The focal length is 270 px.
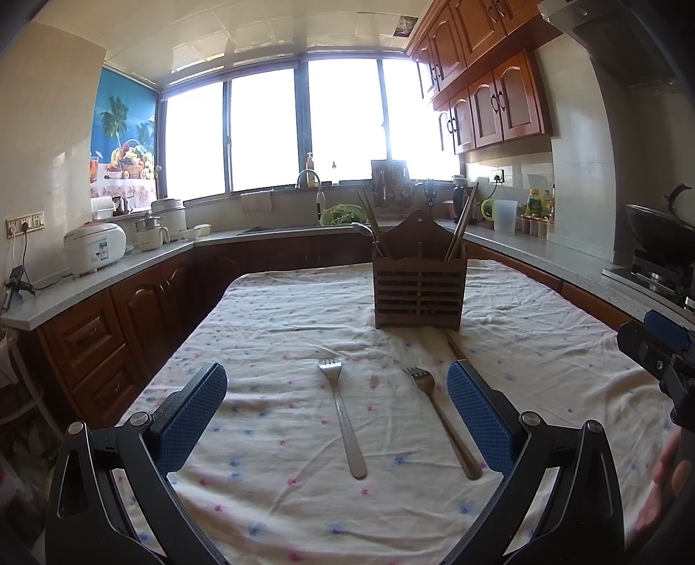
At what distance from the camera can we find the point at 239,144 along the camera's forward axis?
1.924 m

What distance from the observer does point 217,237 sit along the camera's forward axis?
4.921ft

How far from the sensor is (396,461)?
188 mm

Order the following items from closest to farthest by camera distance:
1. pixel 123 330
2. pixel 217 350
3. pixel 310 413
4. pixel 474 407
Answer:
1. pixel 474 407
2. pixel 310 413
3. pixel 217 350
4. pixel 123 330

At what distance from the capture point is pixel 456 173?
194.6 centimetres

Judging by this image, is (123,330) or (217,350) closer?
(217,350)

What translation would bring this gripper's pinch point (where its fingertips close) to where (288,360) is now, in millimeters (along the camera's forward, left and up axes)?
(219, 61, -67)

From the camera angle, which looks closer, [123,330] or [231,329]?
[231,329]

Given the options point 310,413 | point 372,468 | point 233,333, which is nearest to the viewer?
point 372,468

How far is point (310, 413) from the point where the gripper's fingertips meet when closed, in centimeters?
15.9

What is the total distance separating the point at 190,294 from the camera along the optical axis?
137.2cm

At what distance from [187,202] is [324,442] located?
88.19 inches

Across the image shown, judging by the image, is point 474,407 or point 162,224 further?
point 162,224

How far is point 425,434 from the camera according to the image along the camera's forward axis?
0.212m

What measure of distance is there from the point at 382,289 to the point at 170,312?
3.828 ft

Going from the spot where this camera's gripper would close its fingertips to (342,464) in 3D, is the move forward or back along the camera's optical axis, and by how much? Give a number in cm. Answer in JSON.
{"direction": "forward", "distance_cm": 6.0}

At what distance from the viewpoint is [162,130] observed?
5.807ft

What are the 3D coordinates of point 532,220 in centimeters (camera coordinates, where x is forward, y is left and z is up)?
(97.5, -92.8, 30.5)

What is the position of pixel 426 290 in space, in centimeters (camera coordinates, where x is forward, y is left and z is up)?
(39.4, -14.2, -0.9)

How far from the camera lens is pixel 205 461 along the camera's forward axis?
184 millimetres

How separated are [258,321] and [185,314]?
1.070 m

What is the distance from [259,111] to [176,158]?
2.823ft

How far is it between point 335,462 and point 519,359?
280 millimetres

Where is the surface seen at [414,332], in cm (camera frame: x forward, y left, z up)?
(40.1, -12.5, -7.4)

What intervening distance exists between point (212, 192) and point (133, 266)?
51.97 inches

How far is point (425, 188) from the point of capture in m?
1.685

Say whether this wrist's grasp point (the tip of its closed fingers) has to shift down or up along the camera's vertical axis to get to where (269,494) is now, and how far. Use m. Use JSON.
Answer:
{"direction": "down", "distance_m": 0.130}
